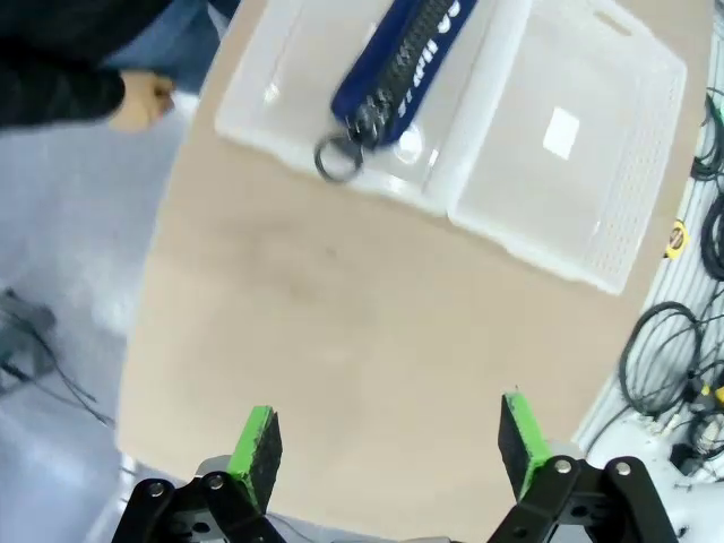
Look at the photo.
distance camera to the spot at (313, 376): 45.2 cm
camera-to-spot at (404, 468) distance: 49.0 cm
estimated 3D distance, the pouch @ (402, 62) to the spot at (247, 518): 31.3 cm
